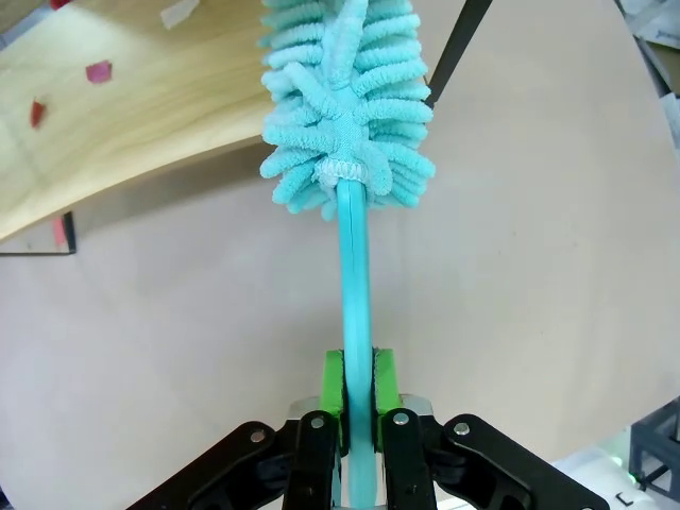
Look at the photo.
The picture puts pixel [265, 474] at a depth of 95 millimetres.
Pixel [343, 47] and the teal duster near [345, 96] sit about 17 millimetres from each other.
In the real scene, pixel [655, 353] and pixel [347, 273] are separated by 499 millimetres, point to point.
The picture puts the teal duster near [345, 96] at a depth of 121 millimetres.
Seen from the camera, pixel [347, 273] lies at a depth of 126 millimetres.
